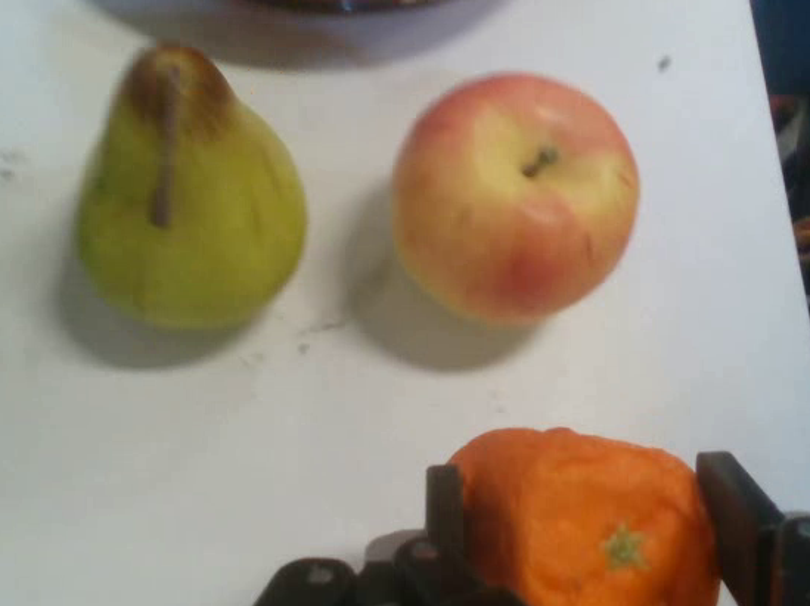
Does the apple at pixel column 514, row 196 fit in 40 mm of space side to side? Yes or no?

No.

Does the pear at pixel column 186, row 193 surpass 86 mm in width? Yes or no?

No.

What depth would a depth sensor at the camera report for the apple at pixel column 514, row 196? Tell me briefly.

It's about 263 mm away.

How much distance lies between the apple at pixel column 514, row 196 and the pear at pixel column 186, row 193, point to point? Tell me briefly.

About 94 mm.

